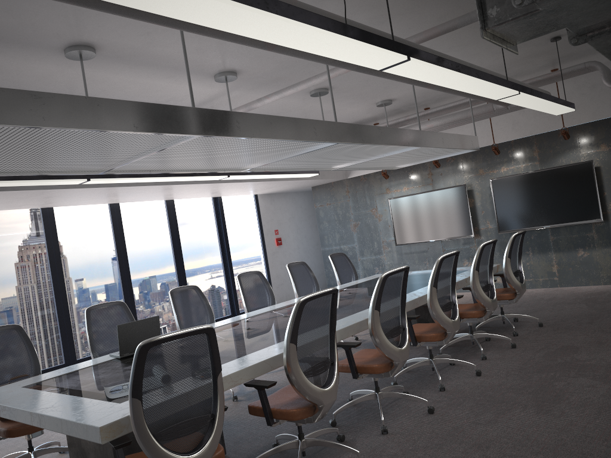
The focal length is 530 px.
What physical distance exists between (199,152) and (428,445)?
278cm

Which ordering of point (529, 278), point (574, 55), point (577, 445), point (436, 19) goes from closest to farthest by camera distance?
1. point (577, 445)
2. point (436, 19)
3. point (574, 55)
4. point (529, 278)

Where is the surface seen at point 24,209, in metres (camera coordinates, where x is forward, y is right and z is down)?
(8.03, -4.27, -0.30)

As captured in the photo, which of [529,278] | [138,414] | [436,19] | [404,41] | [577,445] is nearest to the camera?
[138,414]

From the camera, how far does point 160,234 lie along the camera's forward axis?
385 inches

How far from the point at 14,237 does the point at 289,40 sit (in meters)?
6.90

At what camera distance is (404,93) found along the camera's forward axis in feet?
25.7

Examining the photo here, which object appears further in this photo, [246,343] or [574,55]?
[574,55]

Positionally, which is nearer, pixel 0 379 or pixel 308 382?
pixel 308 382

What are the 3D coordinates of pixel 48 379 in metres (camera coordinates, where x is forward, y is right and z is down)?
(3.97, -1.93, 1.13)

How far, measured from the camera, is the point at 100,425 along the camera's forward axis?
102 inches

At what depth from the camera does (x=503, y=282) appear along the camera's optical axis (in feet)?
21.7

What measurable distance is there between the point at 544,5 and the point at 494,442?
2.77 m

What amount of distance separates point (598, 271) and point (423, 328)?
4741mm

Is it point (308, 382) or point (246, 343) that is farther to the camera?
point (246, 343)

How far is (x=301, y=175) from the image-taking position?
8370mm

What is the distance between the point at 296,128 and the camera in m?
4.37

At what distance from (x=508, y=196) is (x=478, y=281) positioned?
13.4 ft

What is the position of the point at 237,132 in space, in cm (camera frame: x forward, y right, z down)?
(385, -50, -71)

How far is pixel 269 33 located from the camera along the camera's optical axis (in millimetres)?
2412

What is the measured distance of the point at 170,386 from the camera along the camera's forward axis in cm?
264

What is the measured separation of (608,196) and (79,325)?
8506 millimetres

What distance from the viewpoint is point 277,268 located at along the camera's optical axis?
11.9m
